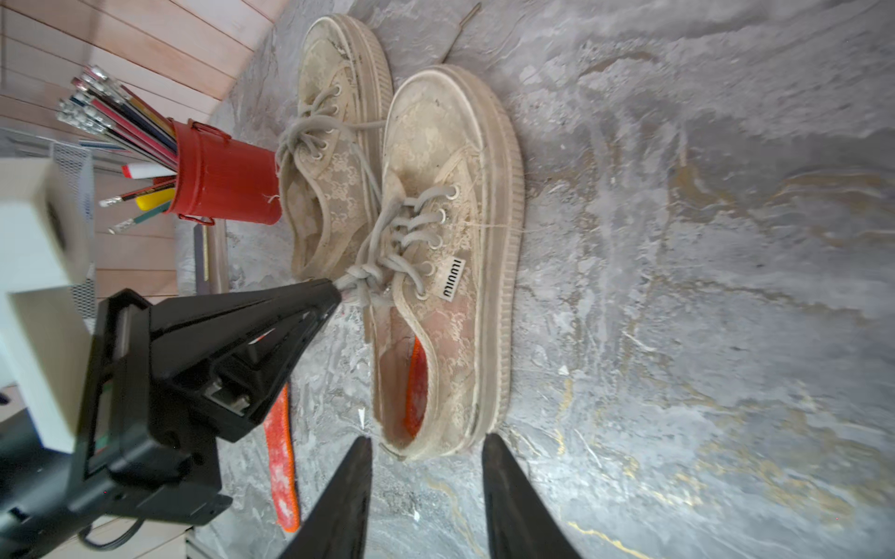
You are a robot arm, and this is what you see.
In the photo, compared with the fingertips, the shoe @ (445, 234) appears higher.
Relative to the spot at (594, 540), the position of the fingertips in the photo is higher.
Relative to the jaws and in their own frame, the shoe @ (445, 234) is 0.8 centimeters right, 2.3 centimeters up and 12.1 centimeters forward.
